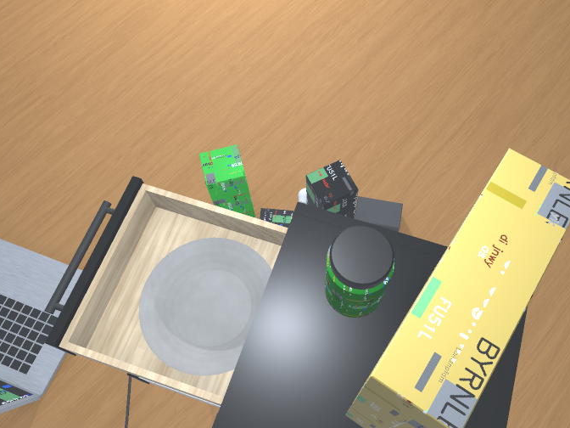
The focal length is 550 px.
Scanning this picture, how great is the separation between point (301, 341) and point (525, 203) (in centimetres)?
32.8

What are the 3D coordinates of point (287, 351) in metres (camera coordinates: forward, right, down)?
(0.603, 0.003, 0.150)

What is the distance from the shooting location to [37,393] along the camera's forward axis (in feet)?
3.319

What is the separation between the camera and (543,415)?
95.8 cm

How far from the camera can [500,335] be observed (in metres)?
0.314

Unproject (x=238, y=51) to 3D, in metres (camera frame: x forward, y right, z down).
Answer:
(1.328, -0.110, -0.391)

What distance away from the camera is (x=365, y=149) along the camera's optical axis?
1.200 meters

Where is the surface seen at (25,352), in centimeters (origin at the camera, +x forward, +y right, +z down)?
(104.2, -47.8, 25.6)

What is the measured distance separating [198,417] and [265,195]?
45.2 centimetres

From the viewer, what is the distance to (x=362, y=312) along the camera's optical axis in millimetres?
587

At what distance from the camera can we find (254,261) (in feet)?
2.339

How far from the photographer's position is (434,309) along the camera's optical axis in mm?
322

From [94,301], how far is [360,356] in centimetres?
32.9

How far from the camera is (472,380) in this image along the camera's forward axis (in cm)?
30.5

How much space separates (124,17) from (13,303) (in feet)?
2.415

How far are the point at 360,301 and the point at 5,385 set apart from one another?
30.01 inches

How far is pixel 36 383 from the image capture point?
3.344 feet
